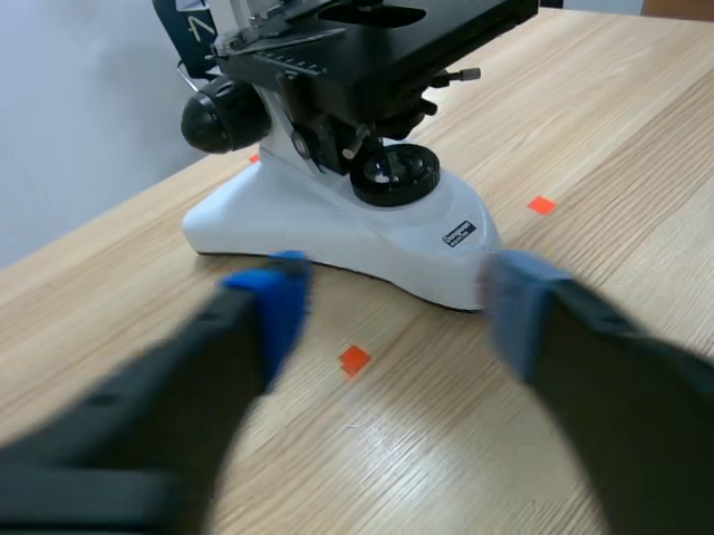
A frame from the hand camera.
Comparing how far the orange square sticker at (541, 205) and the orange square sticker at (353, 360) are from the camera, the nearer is the orange square sticker at (353, 360).
